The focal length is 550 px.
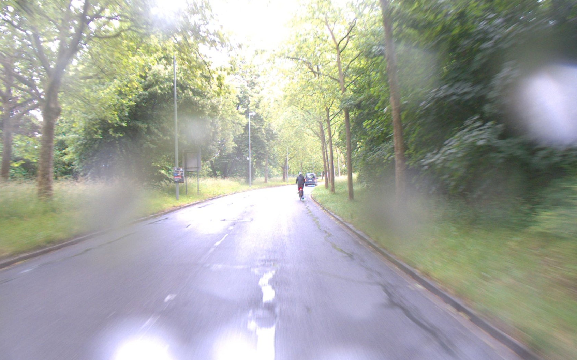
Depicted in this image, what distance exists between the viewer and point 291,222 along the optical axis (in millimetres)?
18849

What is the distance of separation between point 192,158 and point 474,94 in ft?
88.5

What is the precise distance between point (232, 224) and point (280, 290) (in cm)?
1070

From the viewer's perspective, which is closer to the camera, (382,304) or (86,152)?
(382,304)

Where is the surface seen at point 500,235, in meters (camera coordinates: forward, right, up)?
(10.75, 4.12, -1.03)

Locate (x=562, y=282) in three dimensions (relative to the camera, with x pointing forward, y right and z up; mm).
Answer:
(7064, 3499, -1254)

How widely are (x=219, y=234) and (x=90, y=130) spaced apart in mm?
22528

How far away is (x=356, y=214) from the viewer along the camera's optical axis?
19.0 meters

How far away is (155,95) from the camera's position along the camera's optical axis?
116 feet

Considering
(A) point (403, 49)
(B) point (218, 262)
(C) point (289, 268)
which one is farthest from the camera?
(A) point (403, 49)

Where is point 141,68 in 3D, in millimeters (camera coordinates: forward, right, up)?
(31369, -8442, 6061)

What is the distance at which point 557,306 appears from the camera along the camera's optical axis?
17.9 feet

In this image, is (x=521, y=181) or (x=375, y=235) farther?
(x=521, y=181)

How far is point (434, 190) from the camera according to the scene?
20312 millimetres

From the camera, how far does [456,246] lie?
969 cm

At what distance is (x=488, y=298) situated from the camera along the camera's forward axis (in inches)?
243

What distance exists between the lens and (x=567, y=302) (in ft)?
18.4

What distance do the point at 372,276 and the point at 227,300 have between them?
2.78m

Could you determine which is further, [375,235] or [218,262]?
[375,235]

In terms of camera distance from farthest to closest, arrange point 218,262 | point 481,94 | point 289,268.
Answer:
point 481,94 → point 218,262 → point 289,268

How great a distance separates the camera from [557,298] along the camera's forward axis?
19.3 ft

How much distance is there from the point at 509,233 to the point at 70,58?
53.0 feet

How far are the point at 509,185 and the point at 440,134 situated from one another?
6.88 meters
